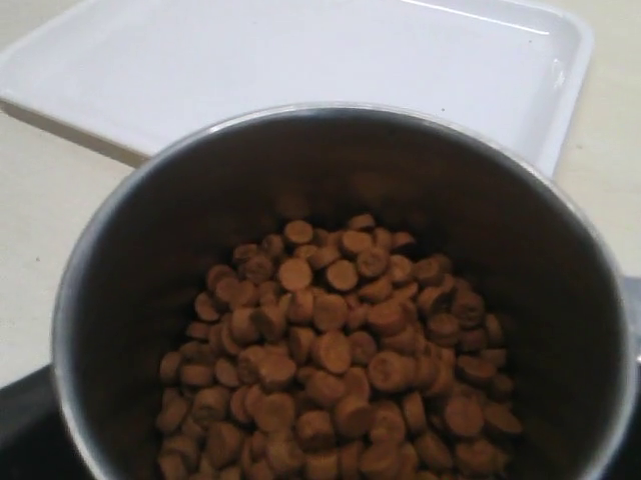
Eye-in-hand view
Can you tell how far the surface at x=487, y=151 is from the camera?

0.098 m

What's the camera depth reading for the surface at x=505, y=184?

0.098 m

Find the depth of the surface at x=287, y=267.

0.114 m

depth from camera for the surface at x=452, y=235

0.116 m

If I'm looking through this camera, how far away is the surface at x=490, y=378?

0.103 m

camera to the surface at x=329, y=221 distance pls

0.126 m

Checking: how far is the surface at x=601, y=165 from my camera right now?

0.224 m

need distance the surface at x=601, y=165 to the surface at x=287, y=267

0.177 m

